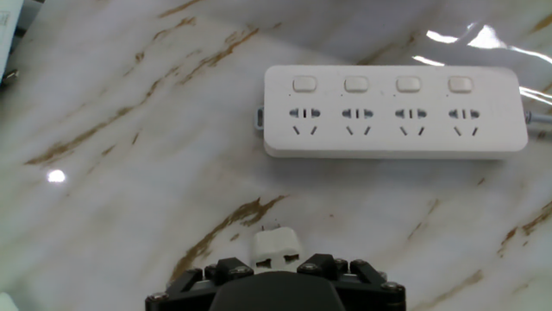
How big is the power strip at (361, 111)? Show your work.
True size: about 20.6 cm
Opposite edges: (264, 111), (523, 112)
Size in the image = sqrt((523 - 264)^2 + (112 - 111)^2) = 259 px
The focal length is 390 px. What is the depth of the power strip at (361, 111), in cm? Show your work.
Depth = focal length * true size / size in the image = 390 * 20.6 / 259 = 31.0 cm
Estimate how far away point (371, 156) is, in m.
0.314
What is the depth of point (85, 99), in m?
0.340
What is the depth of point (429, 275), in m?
0.304
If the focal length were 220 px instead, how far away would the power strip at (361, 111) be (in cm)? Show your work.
Depth = focal length * true size / size in the image = 220 * 20.6 / 259 = 17.5 cm
